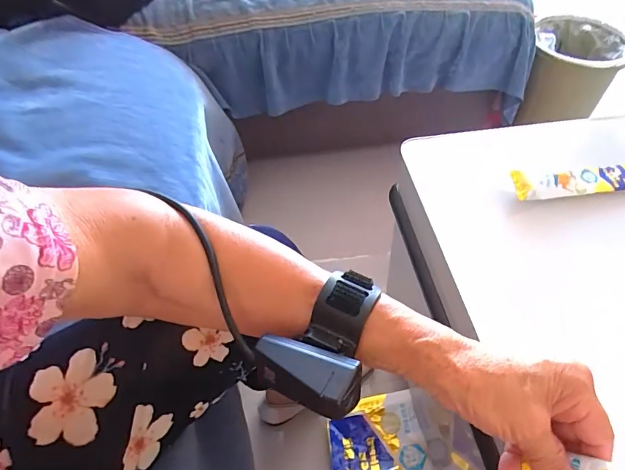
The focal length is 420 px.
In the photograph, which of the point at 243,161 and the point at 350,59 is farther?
the point at 243,161

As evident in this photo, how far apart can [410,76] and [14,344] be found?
918mm

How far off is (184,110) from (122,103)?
81 millimetres

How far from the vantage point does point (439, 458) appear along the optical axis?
640 millimetres

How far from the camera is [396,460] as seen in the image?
0.639m

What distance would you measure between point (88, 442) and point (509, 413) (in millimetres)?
317

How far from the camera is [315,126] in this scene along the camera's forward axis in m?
1.264

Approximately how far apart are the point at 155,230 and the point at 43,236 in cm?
5.9

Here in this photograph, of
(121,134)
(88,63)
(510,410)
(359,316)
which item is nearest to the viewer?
(510,410)

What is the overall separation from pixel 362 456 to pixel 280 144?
948 mm

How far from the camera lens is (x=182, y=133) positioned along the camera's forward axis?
685 millimetres

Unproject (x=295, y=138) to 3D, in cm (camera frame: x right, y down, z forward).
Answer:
(-3.4, -27.7, 131.0)

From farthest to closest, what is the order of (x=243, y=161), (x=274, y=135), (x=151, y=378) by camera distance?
1. (x=274, y=135)
2. (x=243, y=161)
3. (x=151, y=378)

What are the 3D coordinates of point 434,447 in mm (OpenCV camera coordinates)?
(210, 366, 650)

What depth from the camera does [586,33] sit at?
107.4 cm

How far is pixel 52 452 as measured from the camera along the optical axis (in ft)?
1.105

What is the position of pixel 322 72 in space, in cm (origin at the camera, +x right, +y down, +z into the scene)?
(3.4, -33.6, 94.1)

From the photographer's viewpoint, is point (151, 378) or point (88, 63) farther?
point (88, 63)

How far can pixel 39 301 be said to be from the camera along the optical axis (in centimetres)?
23.5

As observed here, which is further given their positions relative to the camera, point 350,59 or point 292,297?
point 350,59

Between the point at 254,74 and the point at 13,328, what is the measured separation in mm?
790

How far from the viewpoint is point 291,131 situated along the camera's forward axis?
129.7 cm

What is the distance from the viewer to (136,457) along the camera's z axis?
0.363 m
